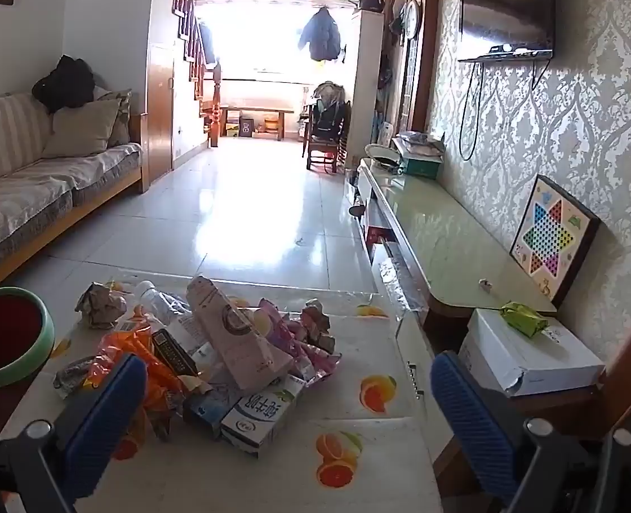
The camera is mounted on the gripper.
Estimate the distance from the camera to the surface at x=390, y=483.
Roughly 314 millimeters from the viewpoint.
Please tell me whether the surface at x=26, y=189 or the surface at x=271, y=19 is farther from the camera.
The surface at x=271, y=19 is farther.
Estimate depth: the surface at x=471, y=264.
It's roughly 933 millimeters from the lens.
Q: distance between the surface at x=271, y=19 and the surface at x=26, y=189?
Estimated: 3721 millimeters.
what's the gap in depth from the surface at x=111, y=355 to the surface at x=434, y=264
by 595 millimeters
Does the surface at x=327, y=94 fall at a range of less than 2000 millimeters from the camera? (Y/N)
N
